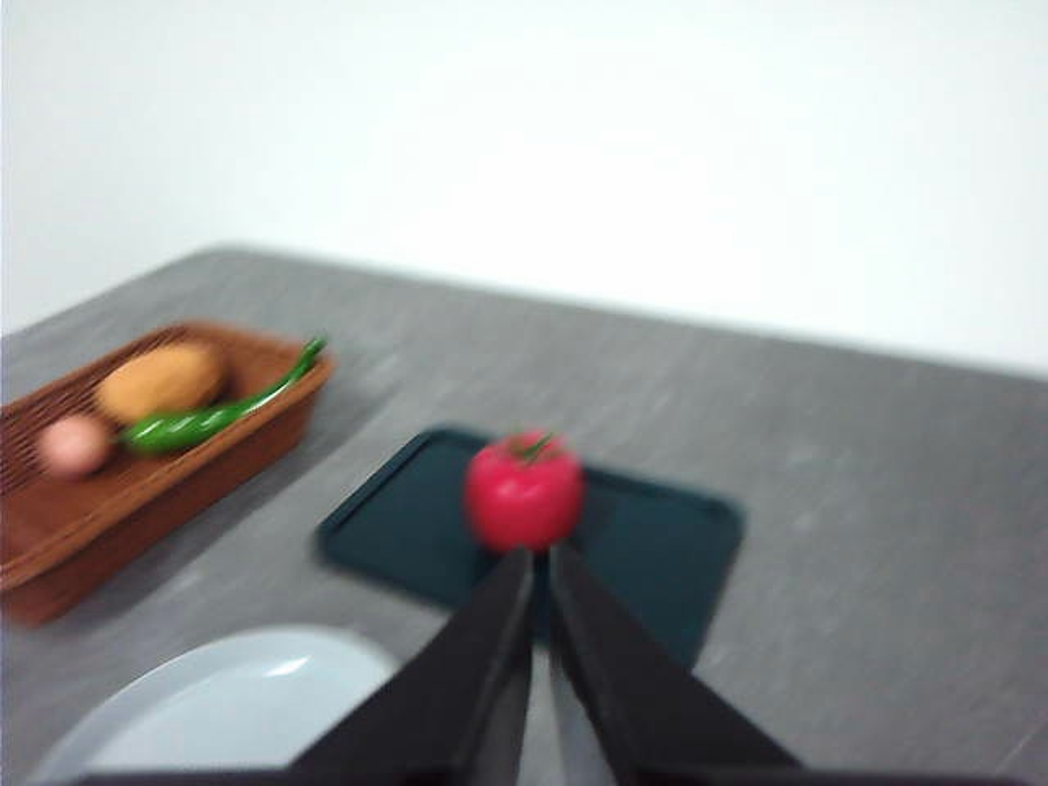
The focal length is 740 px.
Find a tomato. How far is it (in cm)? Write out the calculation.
Pixel: (521, 488)
Edges: (463, 494), (583, 489)
Apparent size = sqrt((583 - 463)^2 + (494 - 489)^2) = 120 px
True size: about 7.6 cm
Depth = focal length * true size / apparent size = 740 * 7.6 / 120 = 46.9 cm
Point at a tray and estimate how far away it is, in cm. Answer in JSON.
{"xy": [655, 549], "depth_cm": 48.9}
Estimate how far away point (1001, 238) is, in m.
0.63
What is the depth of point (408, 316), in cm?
81.4
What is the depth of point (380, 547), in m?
0.50
